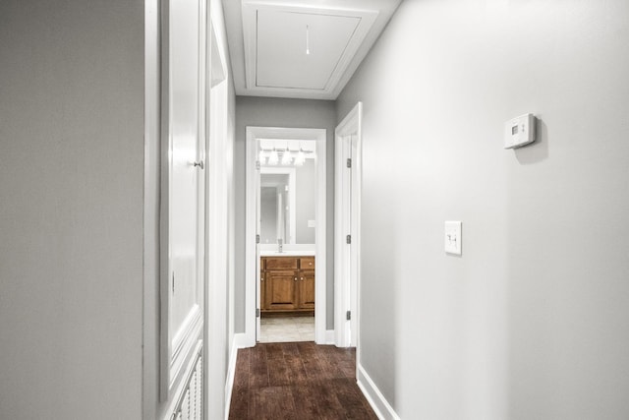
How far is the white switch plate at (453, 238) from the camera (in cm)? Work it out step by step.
Edges: (453, 220), (452, 254)
Physical size: about 13.3 cm
Size in pixels = sqrt((453 - 452)^2 + (254 - 220)^2) = 34 px
Focal length: about 420 px
Distance from the camera = focal length * physical size / size in pixels = 420 * 13.3 / 34 = 164.3 cm
